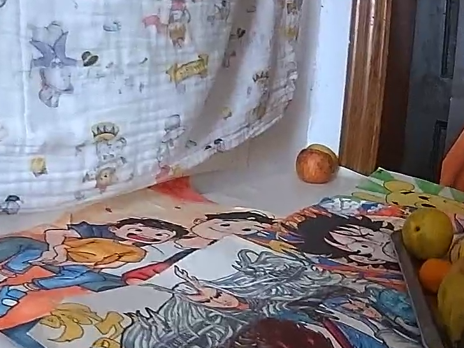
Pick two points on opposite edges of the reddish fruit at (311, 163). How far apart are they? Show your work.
Physical span ≈ 7.5 cm
Edges: (295, 163), (339, 163)
Span in pixels = 339 - 295 = 44 px
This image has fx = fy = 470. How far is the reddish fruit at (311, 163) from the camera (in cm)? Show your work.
Depth = focal length * physical span / span in pixels = 470 * 7.5 / 44 = 80.1 cm
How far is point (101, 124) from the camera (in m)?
0.41
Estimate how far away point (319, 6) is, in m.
0.83
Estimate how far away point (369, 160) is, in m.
0.87
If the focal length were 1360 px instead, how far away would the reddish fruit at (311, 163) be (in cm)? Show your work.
Depth = focal length * physical span / span in pixels = 1360 * 7.5 / 44 = 231.8 cm
